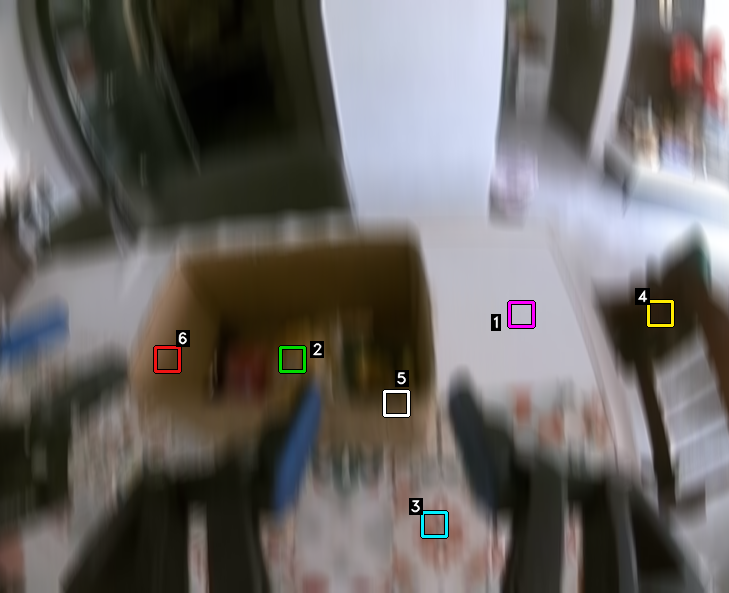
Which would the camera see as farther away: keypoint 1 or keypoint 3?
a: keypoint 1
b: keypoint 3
a
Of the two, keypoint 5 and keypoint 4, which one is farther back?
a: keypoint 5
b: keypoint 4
b
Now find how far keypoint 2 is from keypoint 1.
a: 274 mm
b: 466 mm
a
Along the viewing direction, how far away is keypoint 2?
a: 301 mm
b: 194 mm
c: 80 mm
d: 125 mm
a
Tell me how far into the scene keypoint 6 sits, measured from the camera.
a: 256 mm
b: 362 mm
a
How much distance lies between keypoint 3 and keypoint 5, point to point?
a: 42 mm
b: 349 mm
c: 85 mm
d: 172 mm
d
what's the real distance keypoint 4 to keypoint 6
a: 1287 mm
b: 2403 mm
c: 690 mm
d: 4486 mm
c
